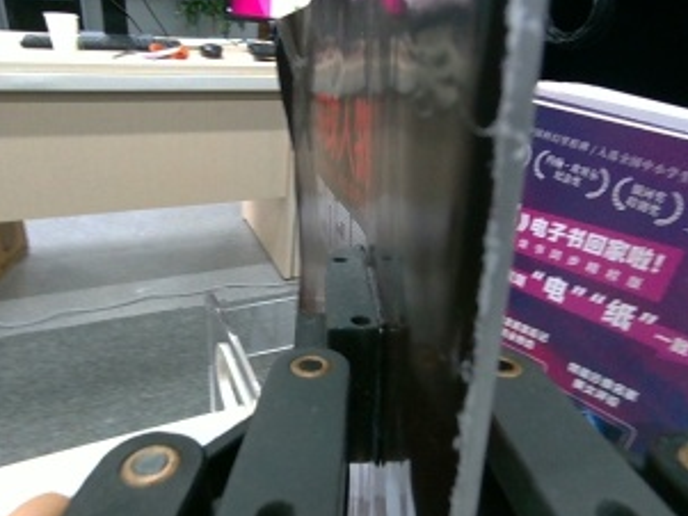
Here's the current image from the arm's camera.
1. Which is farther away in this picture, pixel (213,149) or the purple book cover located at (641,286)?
pixel (213,149)
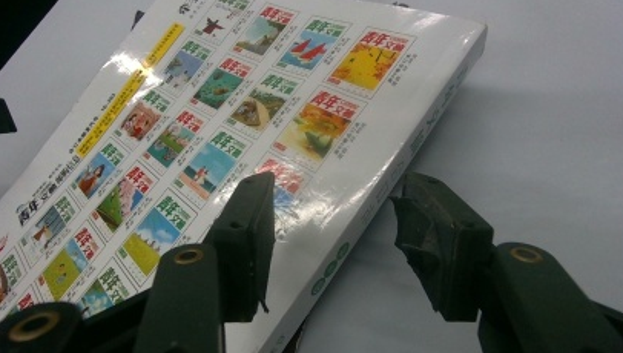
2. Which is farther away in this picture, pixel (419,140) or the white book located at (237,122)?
the white book located at (237,122)
